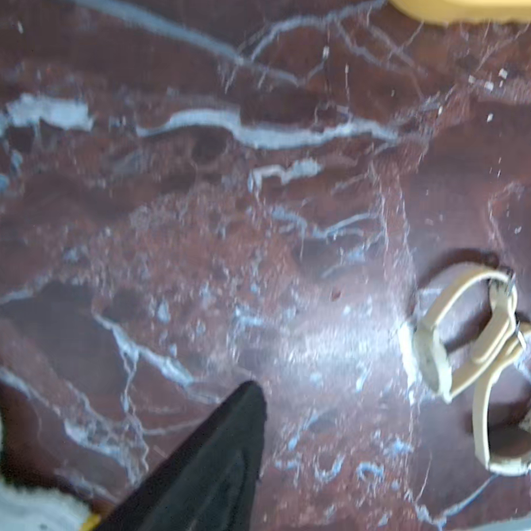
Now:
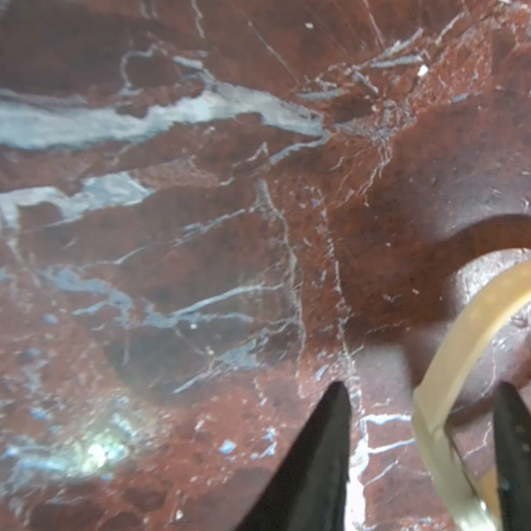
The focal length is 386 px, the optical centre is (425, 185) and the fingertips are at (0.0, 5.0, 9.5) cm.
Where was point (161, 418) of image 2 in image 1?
[314, 292]
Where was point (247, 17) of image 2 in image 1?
[367, 90]
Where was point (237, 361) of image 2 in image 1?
[354, 258]
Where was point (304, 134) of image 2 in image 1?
[390, 140]
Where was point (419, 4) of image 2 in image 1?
[437, 83]
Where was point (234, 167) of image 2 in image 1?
[359, 155]
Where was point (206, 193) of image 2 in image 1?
[345, 168]
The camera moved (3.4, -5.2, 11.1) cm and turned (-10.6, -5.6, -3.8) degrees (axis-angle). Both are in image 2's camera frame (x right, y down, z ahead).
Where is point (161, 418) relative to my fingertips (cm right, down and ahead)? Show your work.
Same point in image 1: (314, 292)
Lens distortion: small
Without the rotation = (314, 292) rotated by (10.6, 5.6, 3.8) degrees = (353, 211)
Disparity in y = 211 - 418 = -207 px
Pixels from centre = 211 - 185 = 26 px
Depth = (focal length * move down - pixels from centre * move ahead) / disparity = (386 * (-5.2) - 26 * 11.1) / (-207) = (-2007.2 - 288.6) / (-207) = -2295.8 / (-207) = 11.1 cm
Right of the camera ~ -7.6 cm
Down from the camera ~ 6.3 cm
From the fingertips = (right, down, depth) - fingertips = (-7.6, 6.3, 11.1) - (0.0, 5.0, 9.5) = (-7.6, 1.3, 1.6) cm
Between the fingers? no
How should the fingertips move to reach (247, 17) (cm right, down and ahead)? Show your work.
Same point in image 1: (367, 90)
Lens distortion: small
Without the rotation = (367, 90) rotated by (10.6, 5.6, 3.8) degrees = (412, 8)
Disparity in x = 412 - 247 = 165 px
Pixels from centre = 412 - 425 = -13 px
Depth = (focal length * move right - pixels from centre * move ahead) / disparity = (386 * 3.4 - (-13) * 11.1) / 165 = (1312.4 - (-144.3)) / 165 = 1456.7 / 165 = 8.8 cm
Right of the camera ~ -4.1 cm
Down from the camera ~ -3.6 cm
From the fingertips = (right, down, depth) - fingertips = (-4.1, -3.6, 8.8) - (0.0, 5.0, 9.5) = (-4.1, -8.6, -0.7) cm
Between the fingers? no
